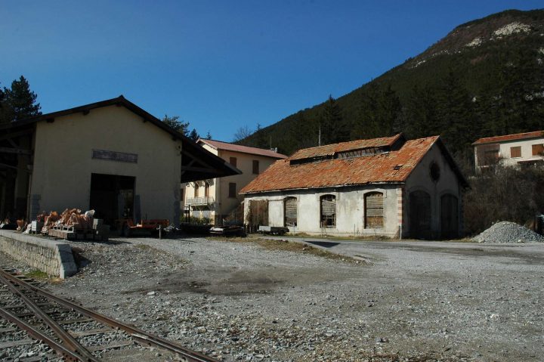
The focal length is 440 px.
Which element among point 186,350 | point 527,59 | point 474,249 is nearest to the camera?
point 186,350

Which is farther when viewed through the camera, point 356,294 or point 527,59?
point 527,59

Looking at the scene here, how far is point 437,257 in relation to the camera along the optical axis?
14.6 metres

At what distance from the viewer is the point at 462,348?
5105mm

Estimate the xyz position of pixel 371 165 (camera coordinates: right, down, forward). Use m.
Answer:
(6.52, -1.04, 28.55)

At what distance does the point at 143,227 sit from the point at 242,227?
16.7 feet

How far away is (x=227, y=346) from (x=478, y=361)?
2817 mm

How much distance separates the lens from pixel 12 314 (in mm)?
6863

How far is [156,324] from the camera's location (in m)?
6.36

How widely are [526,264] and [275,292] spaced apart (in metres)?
8.39

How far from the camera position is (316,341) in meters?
5.44

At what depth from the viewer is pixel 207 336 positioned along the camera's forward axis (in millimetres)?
5680

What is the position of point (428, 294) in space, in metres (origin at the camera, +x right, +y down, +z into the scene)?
(2.95, 2.13, 8.20)

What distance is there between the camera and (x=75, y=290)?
921 cm

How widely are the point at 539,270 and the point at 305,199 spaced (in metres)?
19.6

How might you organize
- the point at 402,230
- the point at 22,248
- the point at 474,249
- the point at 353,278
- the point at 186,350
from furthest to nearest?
1. the point at 402,230
2. the point at 474,249
3. the point at 22,248
4. the point at 353,278
5. the point at 186,350

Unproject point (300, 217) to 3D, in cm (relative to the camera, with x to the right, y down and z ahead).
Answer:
(200, 255, 3064)

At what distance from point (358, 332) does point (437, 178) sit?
79.6ft

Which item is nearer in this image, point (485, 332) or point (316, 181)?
point (485, 332)

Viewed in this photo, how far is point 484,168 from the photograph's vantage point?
40.4m

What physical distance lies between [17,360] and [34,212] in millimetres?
15557

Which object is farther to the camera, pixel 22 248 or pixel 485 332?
pixel 22 248

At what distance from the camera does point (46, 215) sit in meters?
17.9
